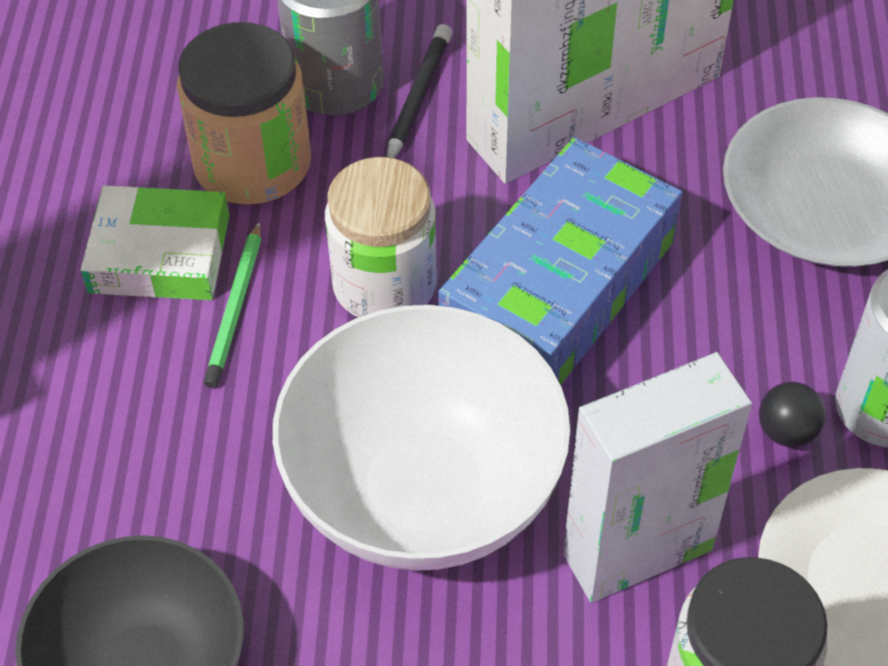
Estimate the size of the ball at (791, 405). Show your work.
Actual size ≈ 4.2 cm
Endpoints: (791, 381), (791, 447)
Size in pixels = 447 - 381 = 66 px
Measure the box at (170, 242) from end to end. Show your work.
Actual size ≈ 9.3 cm
Endpoints: (88, 238), (222, 246)
Size in pixels = √((222 - 88)² + (246 - 238)²) = 134 px
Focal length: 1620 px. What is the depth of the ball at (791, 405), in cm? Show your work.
Depth = focal length · actual size / size in pixels = 1620 · 4.2 / 66 = 103.1 cm
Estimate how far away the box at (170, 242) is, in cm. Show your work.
Depth = focal length · actual size / size in pixels = 1620 · 9.3 / 134 = 112.4 cm
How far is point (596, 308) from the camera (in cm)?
107.9
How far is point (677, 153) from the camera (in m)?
1.215
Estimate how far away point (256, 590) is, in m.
1.011
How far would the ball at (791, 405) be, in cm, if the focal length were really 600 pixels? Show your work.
Depth = focal length · actual size / size in pixels = 600 · 4.2 / 66 = 38.2 cm
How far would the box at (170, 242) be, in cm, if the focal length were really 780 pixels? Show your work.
Depth = focal length · actual size / size in pixels = 780 · 9.3 / 134 = 54.1 cm
